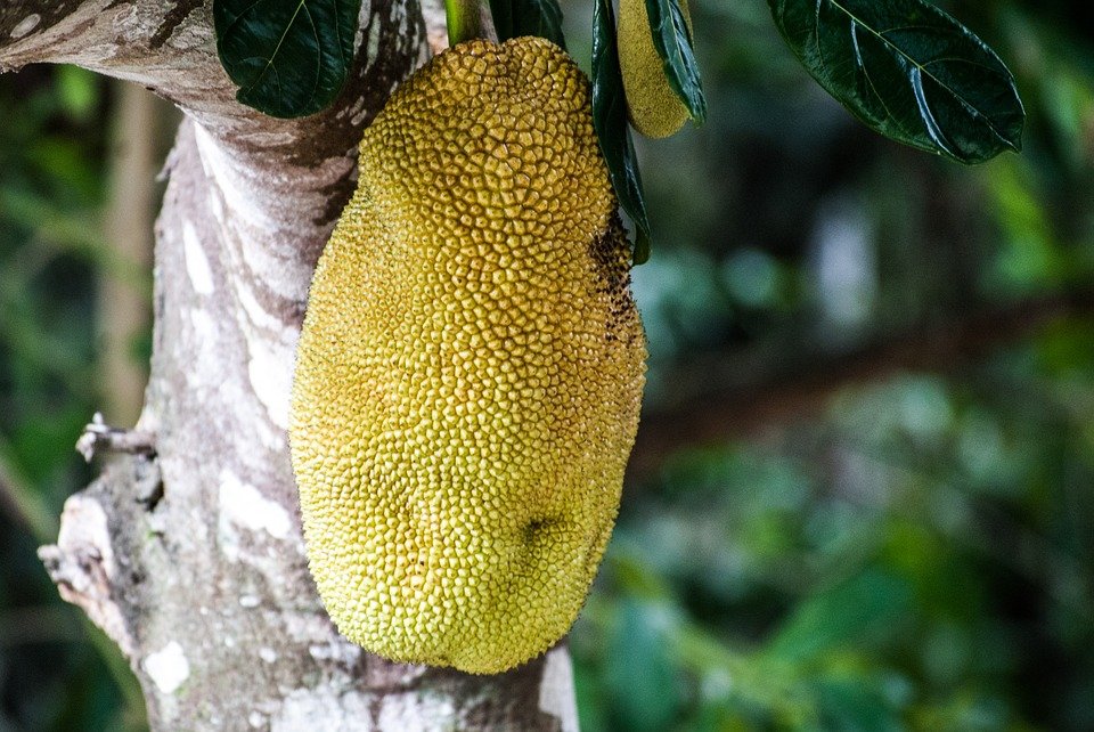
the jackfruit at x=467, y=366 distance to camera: 40.0 inches
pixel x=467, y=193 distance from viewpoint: 40.2 inches
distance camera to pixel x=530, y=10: 42.3 inches
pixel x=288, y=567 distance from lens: 44.5 inches
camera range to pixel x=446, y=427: 40.0 inches
